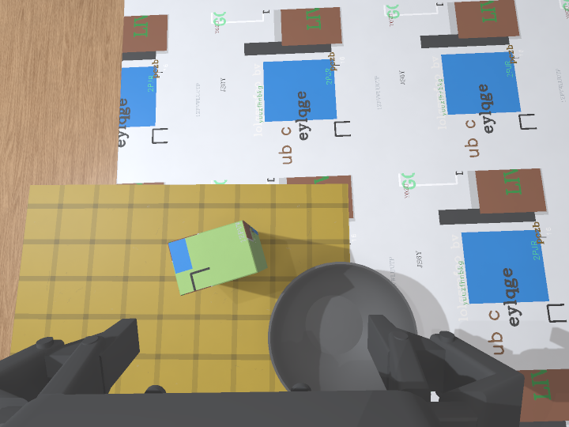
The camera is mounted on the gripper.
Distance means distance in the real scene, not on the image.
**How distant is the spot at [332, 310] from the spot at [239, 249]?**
about 16.6 cm

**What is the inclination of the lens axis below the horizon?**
about 82°

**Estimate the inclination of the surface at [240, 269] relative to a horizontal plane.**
about 0°

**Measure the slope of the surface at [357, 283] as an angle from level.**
about 46°

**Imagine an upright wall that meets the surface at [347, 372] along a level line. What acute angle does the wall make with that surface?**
about 48°

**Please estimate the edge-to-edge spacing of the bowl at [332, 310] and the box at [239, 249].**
about 2.9 cm

